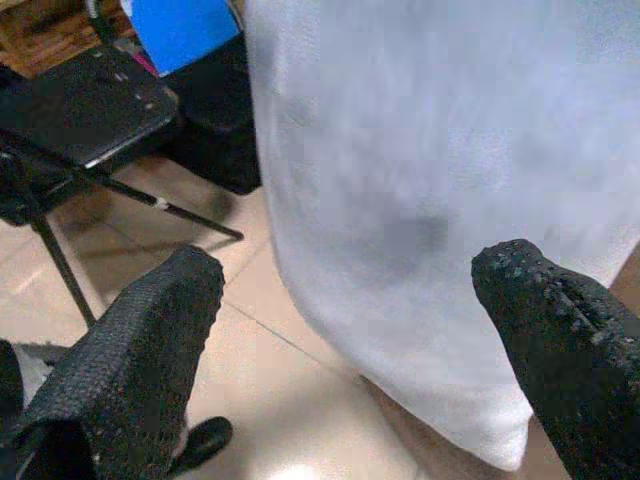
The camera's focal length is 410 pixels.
<question>distance camera the spot at (x=570, y=443)
(in cm) Just the number.</question>
<answer>6.9</answer>
<question>Estimate how far the spot at (x=570, y=443) lies from the spot at (x=239, y=443) in the physical scene. (in cm) Just the number.</question>
<answer>82.8</answer>
<question>Work out how far the spot at (x=239, y=443) is from the camera's viewpoint. (in cm) Just the number.</question>
<answer>78.1</answer>
<question>Compared to the spot at (x=128, y=346), how much farther from the lens is the spot at (x=157, y=240), in cm? Just the number.</question>
<answer>94.9</answer>
<question>How far does the camera sit from the spot at (x=278, y=356), in cm? Just the number.</question>
<answer>85.7</answer>
